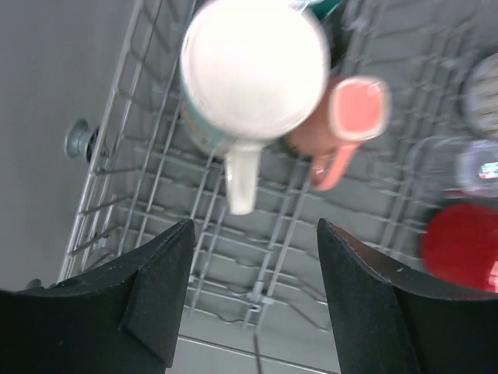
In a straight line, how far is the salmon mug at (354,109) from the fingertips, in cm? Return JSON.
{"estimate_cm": 12.0}
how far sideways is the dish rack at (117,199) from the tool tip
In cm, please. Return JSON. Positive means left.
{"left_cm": 13.2}
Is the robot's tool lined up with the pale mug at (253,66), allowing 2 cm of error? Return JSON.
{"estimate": false}
